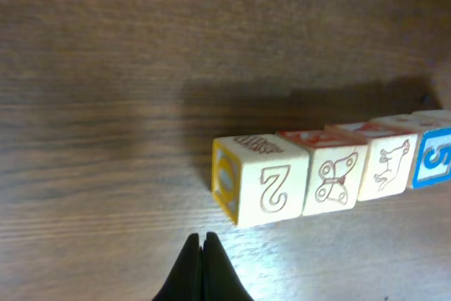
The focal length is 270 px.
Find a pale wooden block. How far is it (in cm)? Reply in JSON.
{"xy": [259, 163], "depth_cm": 10.1}
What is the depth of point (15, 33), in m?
0.091
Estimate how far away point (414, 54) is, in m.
0.149
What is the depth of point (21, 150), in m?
0.102
